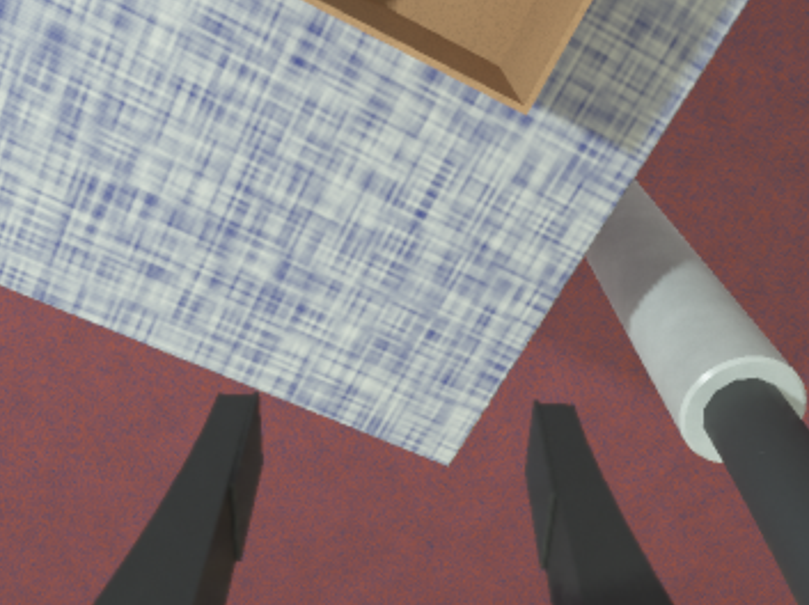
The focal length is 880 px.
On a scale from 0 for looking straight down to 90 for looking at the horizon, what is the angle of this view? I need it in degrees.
27 deg.
